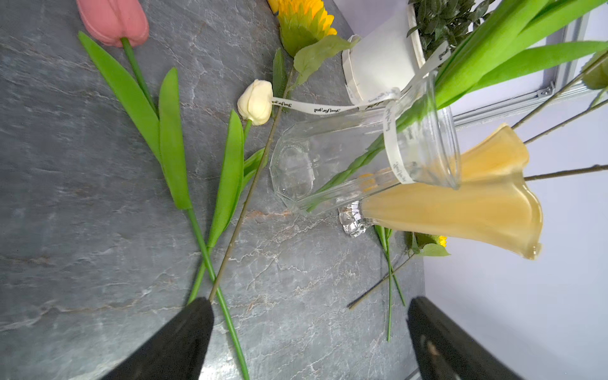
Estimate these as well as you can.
claw alignment to the peach tulip seen at <112, 19> (cm; use signs: + is right and down)	(-12.8, -11.7)
the peach tulip seen at <112, 19> forward distance from tips along the approach axis (cm)	11.1
